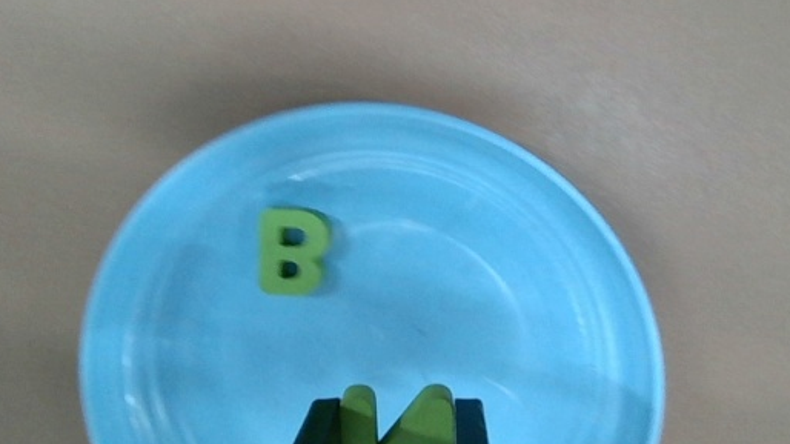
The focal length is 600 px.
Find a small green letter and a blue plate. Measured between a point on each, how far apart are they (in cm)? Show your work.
Small green letter: pixel (294, 232), depth: about 20.8 cm
Blue plate: pixel (481, 281), depth: about 20.9 cm
Offset in the image plane: about 6.8 cm
Depth offset = 20.9 - 20.8 = 0.1 cm
Distance = sqrt(offset in the image plane^2 + depth offset^2) = sqrt(6.8^2 + 0.1^2) = 6.8 cm
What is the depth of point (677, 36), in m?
0.199
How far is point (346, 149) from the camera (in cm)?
19.7
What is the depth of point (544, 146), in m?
0.206
